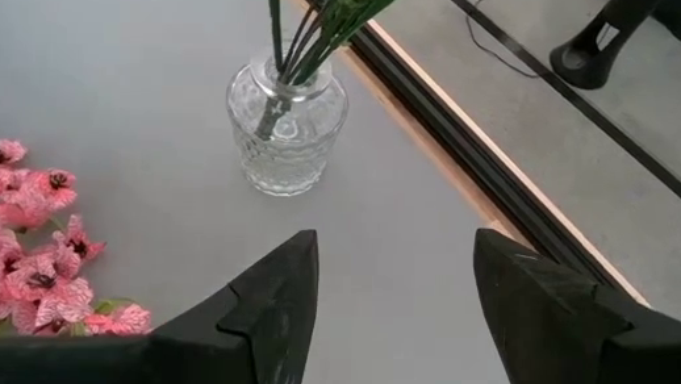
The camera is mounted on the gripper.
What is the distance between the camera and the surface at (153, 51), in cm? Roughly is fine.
I'd estimate 36 cm.

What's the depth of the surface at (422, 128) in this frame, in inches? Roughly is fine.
Around 14 in.

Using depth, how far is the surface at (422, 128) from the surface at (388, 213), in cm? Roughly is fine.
Roughly 9 cm in a straight line.

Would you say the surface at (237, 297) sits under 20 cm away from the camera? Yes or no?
yes

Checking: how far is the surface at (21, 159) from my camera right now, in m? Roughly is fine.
It's 0.29 m away.

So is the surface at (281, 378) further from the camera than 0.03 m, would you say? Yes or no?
yes

